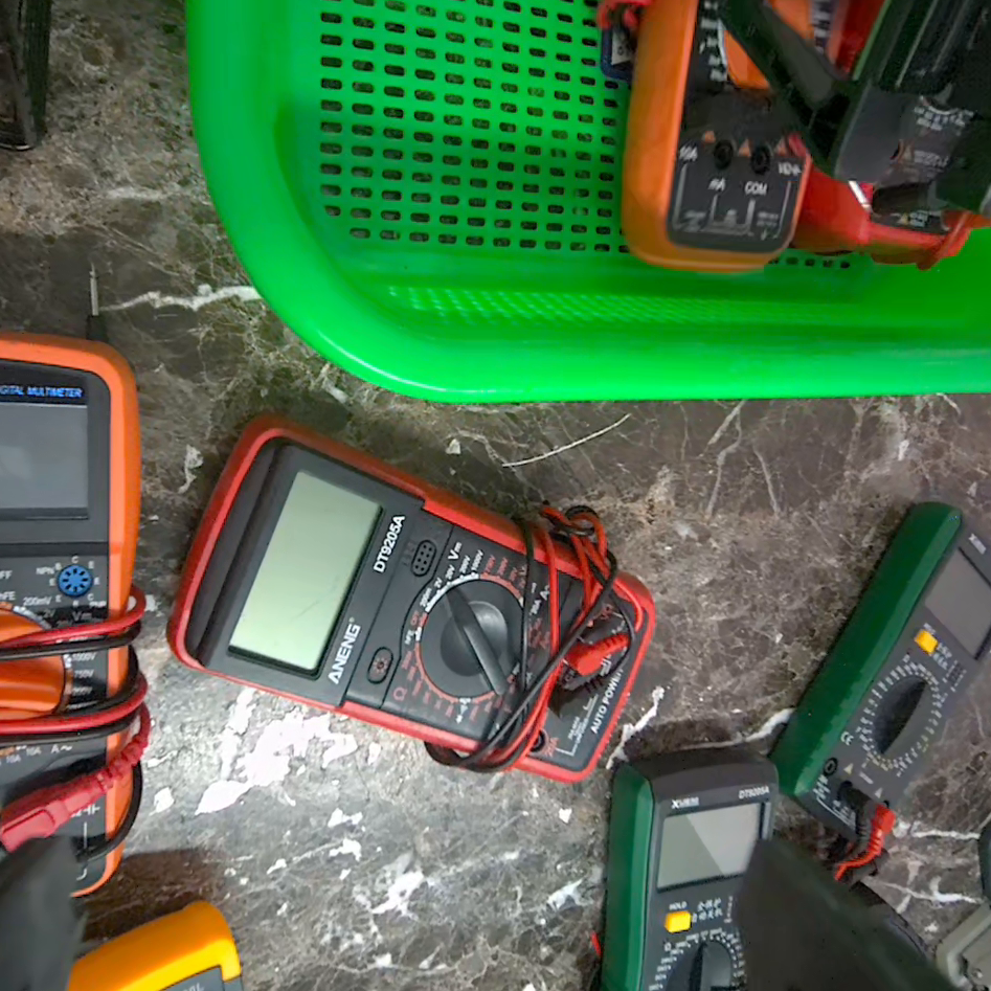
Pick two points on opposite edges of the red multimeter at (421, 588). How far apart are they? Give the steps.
Actual size: about 8.4 cm
Opposite edges: (381, 724), (449, 494)
Size in the image = sqrt((449 - 381)^2 + (724 - 494)^2) = 240 px
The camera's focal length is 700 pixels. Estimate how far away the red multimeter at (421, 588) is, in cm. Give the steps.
Distance from the camera = focal length * actual size / size in the image = 700 * 8.4 / 240 = 24.5 cm
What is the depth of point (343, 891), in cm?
30.6
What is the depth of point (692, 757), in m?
0.351
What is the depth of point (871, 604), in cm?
37.8
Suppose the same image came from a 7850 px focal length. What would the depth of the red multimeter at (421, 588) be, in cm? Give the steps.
Distance from the camera = focal length * actual size / size in the image = 7850 * 8.4 / 240 = 274.8 cm
